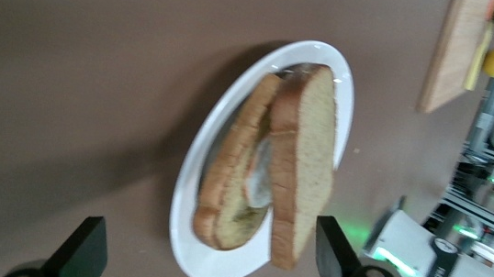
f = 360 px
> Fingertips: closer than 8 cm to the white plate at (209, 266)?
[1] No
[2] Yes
[1] No
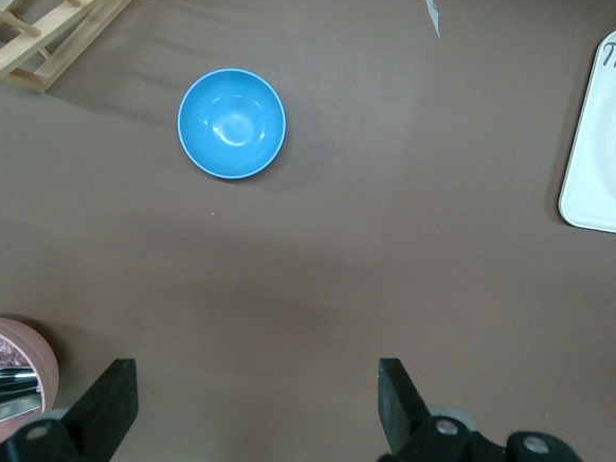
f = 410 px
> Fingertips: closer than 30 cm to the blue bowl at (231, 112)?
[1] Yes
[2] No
[2] No
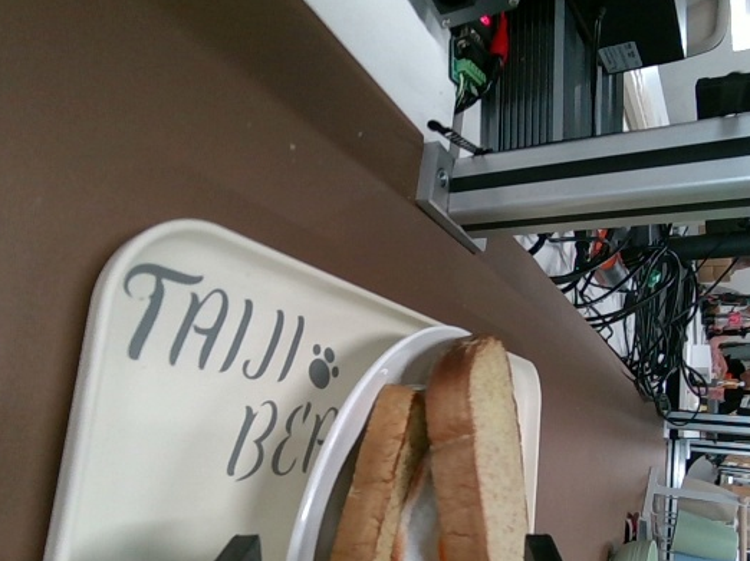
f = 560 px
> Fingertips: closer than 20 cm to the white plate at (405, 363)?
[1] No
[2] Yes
[2] Yes
